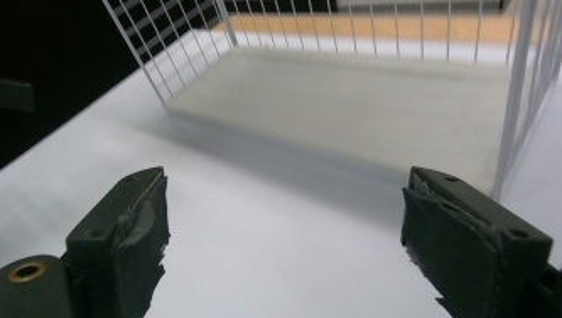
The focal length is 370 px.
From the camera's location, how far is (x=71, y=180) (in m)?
0.435

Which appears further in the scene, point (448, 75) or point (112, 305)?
point (448, 75)

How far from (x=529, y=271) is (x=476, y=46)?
0.354 metres

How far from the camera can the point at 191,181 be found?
1.215ft

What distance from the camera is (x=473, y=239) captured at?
0.070 m

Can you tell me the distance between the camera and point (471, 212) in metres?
0.074

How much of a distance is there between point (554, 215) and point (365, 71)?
8.65 inches

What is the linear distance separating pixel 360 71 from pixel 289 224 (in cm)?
19.6

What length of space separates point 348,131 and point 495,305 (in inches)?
10.96

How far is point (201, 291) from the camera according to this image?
0.273 metres

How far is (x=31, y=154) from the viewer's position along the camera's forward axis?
51.4cm

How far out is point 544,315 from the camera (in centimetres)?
6.2

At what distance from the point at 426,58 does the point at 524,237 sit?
360 mm

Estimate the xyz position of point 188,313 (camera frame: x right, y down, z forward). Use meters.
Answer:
(-0.069, 0.114, 0.263)

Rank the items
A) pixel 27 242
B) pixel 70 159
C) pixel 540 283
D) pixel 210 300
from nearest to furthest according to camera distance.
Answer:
pixel 540 283 → pixel 210 300 → pixel 27 242 → pixel 70 159

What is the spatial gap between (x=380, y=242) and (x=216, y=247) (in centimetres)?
13.0

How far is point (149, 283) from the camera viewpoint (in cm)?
8.2

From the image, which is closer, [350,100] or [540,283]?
[540,283]

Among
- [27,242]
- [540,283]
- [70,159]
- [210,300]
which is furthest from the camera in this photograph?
[70,159]

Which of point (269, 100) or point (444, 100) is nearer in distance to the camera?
point (444, 100)

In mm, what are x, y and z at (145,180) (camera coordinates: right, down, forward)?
(-35, 5, 93)

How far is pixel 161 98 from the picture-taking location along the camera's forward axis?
1.583ft

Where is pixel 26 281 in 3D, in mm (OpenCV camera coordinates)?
(-45, 22, 60)
